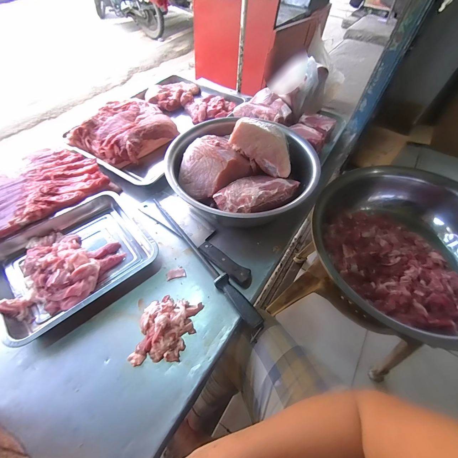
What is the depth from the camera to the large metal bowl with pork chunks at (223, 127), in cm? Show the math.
Edges: (164, 172), (320, 172)
Real size parallel to the image plane ≈ 39.1 cm
Apparent size = 320 - 164 = 156 px
Focal length ≈ 230 px
Distance from the camera = focal length * real size / apparent size = 230 * 39.1 / 156 = 57.6 cm
